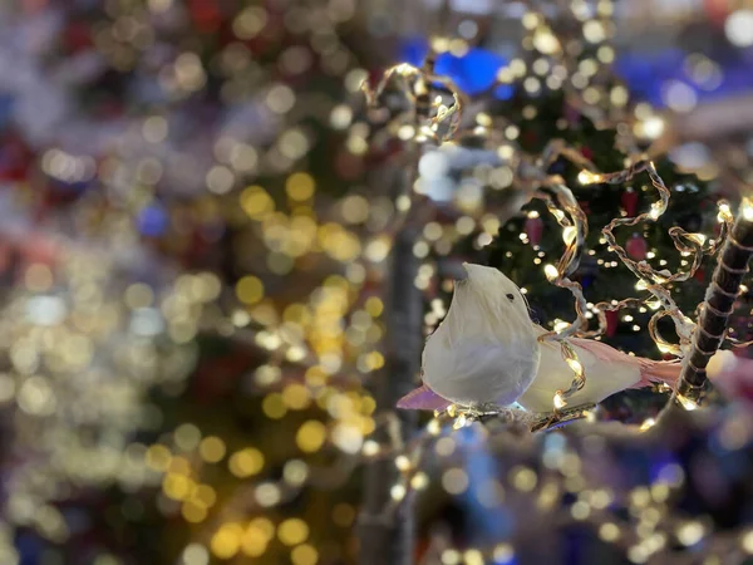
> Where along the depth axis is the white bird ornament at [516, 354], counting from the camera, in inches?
25.2 in.
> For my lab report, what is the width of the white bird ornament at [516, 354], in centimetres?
6.2 cm.
